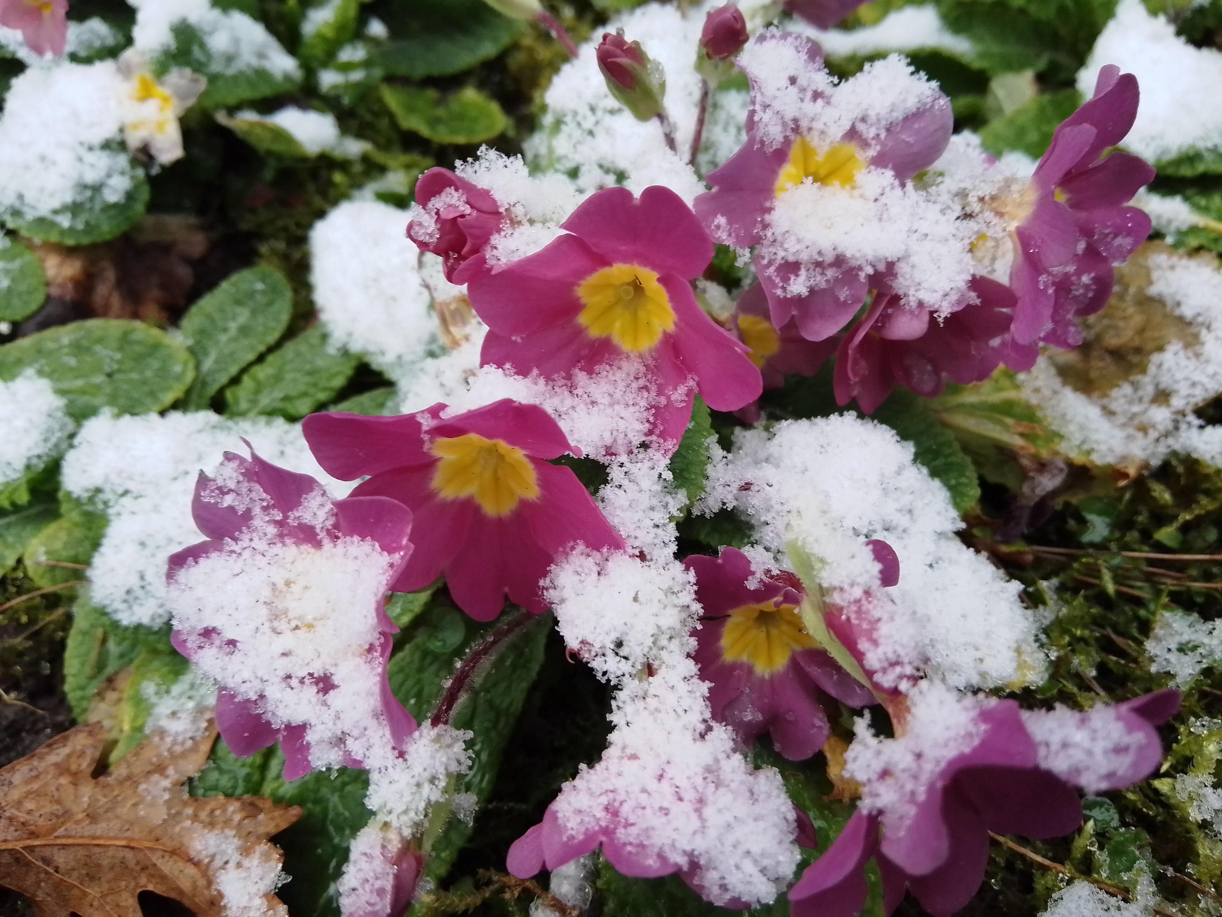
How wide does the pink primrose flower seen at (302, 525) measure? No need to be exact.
32 mm.
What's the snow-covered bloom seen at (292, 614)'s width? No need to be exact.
33 mm.
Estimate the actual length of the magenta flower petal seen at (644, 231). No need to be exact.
14 mm.
